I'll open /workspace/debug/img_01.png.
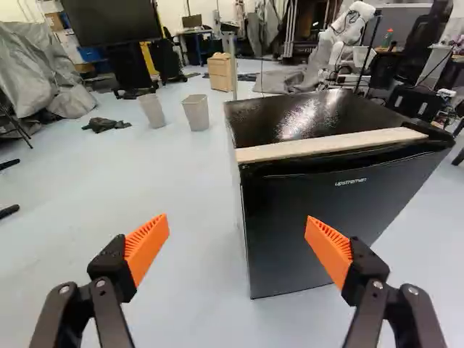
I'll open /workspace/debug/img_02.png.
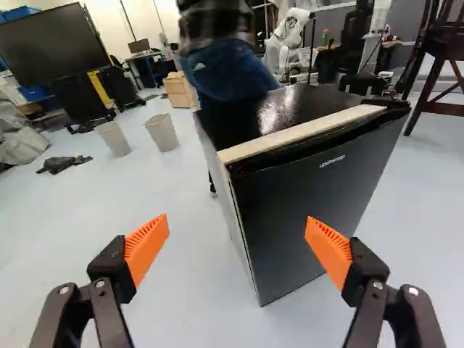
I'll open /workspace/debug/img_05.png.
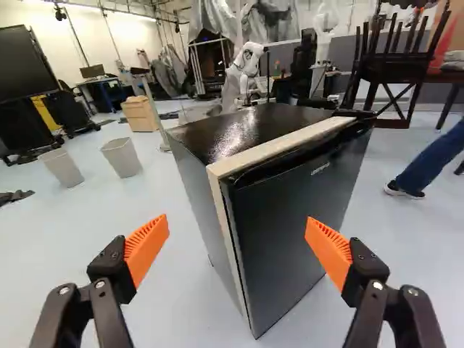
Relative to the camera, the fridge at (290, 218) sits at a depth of 0.42 m.
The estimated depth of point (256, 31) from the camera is 3.09 m.
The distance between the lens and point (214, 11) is 4.03 m.
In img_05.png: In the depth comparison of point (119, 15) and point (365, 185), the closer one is point (365, 185).
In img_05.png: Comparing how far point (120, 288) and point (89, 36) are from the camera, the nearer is point (120, 288).
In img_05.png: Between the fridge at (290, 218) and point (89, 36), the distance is 8.22 m.
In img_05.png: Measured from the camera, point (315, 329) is 0.71 m away.
